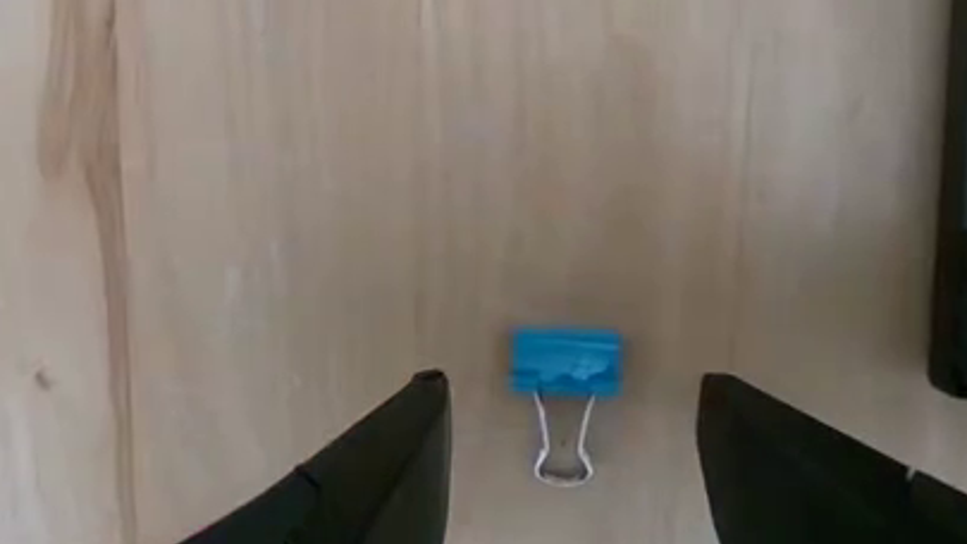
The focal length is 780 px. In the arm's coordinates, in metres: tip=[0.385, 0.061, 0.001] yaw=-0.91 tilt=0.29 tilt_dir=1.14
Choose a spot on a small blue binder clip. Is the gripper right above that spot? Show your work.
Small blue binder clip: at (569, 363)
Going straight down, the gripper lands at: (573, 394)
Offset right in the image: about -0.001 m
Offset up in the image: about 0.004 m
Image right, in the arm's axes = (cos(yaw), sin(yaw)) = (cos(-0.91), sin(-0.91)) = (0.614, -0.790)
Image up, in the arm's axes = (-sin(yaw), cos(yaw)) = (0.790, 0.614)
Move = offset right * image right + offset up * image up = -0.001 * (0.614, -0.790) + 0.004 * (0.790, 0.614) = (0.003, 0.003) m
Target = tip + move = (0.385, 0.061) + (0.003, 0.003) = (0.388, 0.064) m
Distance to move = sqrt(0.003^2 + 0.003^2) = 0.004 m
Lined up (within 0.02 m)? 0.004 < 0.02, so yes
